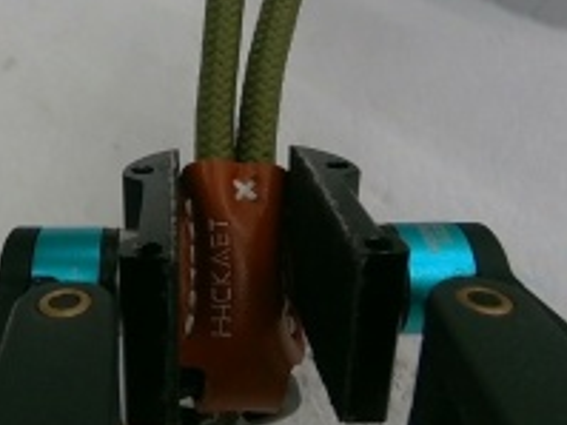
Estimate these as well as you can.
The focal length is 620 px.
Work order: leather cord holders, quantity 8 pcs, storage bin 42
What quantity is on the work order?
8 pcs

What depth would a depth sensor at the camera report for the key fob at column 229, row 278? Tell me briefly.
9.4 cm from the camera.

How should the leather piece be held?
Grip it gently by its flat sides so the leather isn't scratched or creased.

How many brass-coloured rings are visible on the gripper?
There are two brass-coloured rings.

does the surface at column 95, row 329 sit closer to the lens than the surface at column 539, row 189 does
Yes

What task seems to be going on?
Gripping a corded leather item

